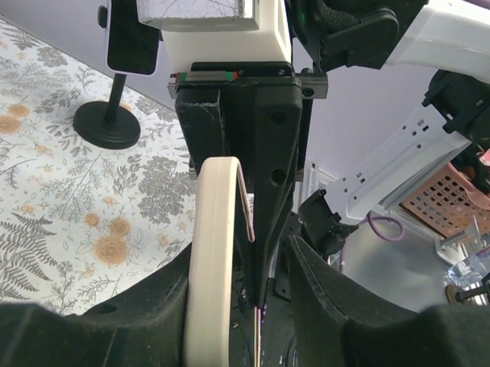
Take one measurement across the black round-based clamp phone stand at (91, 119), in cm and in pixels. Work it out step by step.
Physical size ≈ 9.6 cm
Edge pixels: (73, 124), (125, 110)
Size in pixels = √((125 - 73)² + (124 - 110)²) = 54 px
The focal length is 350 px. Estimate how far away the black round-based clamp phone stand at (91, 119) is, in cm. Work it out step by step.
Distance from the camera = focal length × physical size / size in pixels = 350 × 9.6 / 54 = 62.2 cm
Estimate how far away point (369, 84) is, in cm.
73.4
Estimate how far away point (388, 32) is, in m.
0.233
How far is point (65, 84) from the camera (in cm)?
64.5
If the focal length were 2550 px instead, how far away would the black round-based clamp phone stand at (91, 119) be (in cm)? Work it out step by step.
Distance from the camera = focal length × physical size / size in pixels = 2550 × 9.6 / 54 = 453.3 cm
